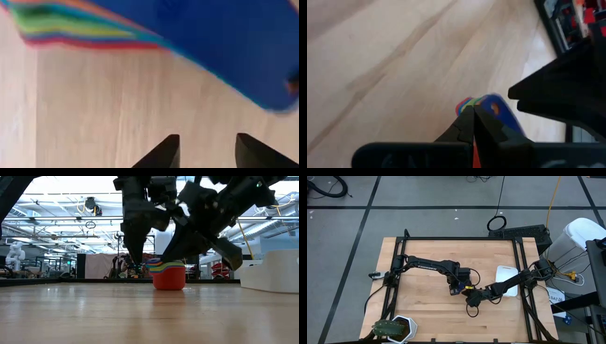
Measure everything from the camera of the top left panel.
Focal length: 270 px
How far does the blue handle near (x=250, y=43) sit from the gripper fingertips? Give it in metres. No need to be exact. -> 0.05
